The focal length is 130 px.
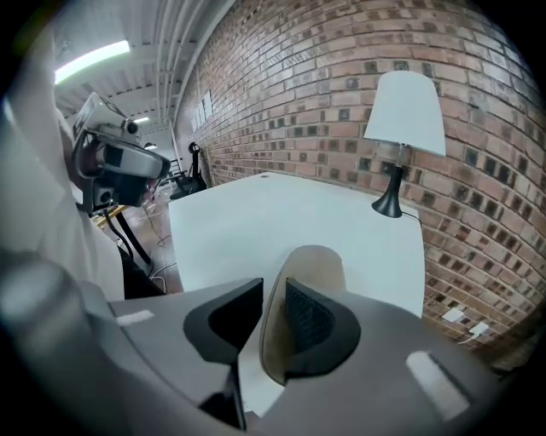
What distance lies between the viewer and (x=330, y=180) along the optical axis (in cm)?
53.1

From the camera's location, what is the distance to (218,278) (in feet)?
0.604

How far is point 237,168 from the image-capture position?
111.6 centimetres

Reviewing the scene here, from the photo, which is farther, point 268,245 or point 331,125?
point 331,125

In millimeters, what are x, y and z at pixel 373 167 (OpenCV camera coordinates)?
(349, -175, 378)

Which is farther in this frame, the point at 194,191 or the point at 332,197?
the point at 194,191

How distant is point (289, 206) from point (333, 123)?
0.381 metres

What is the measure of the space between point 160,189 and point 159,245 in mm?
3536

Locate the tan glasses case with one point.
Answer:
(313, 264)

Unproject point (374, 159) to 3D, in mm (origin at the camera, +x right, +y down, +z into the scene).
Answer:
(349, -199, 363)

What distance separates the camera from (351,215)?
31.3 centimetres

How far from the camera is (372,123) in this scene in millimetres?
224

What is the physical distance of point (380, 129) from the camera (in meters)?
0.202

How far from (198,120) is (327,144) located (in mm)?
2015

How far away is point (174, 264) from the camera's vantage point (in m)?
1.143

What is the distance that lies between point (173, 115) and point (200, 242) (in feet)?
18.309

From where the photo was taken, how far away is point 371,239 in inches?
9.11
